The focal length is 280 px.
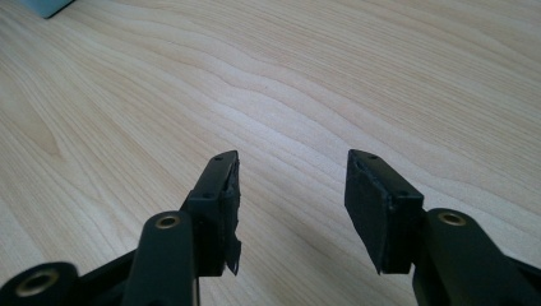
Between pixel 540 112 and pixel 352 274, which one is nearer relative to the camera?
pixel 352 274

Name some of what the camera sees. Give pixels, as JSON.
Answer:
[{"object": "basket", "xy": [46, 7]}]

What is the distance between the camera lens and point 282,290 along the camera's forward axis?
128 millimetres

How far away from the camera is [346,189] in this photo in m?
0.10

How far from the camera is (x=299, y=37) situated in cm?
20.2

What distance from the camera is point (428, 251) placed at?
2.57 inches

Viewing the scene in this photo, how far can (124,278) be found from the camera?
64 mm

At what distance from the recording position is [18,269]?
14.6 cm

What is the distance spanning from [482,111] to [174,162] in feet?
0.60

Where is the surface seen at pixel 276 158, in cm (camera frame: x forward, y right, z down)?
(16.0, 0.4, 0.3)

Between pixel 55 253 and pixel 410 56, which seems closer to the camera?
pixel 55 253

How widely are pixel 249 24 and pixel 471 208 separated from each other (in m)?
0.19

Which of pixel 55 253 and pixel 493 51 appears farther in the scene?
pixel 493 51

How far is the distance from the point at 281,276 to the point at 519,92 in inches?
6.77

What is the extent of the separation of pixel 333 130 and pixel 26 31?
0.931 ft

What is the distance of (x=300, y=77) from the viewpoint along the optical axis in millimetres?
185

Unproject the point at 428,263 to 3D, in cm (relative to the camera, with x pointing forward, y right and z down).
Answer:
(6.6, 3.8, 2.6)

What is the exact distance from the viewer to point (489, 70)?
0.560ft
